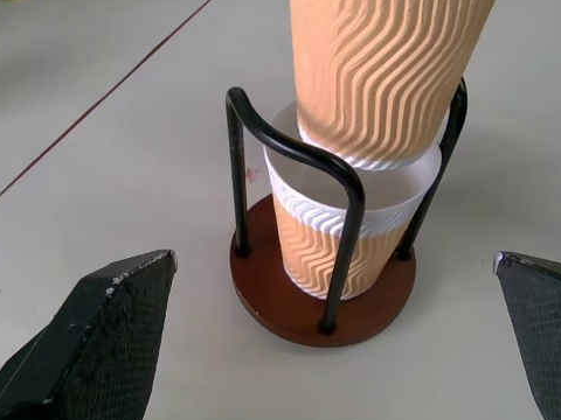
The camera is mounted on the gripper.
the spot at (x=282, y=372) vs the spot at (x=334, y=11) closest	The spot at (x=334, y=11).
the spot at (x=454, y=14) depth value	0.114 m.
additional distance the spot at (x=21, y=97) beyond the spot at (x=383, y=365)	0.112 m.
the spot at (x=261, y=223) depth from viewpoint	0.259 m.
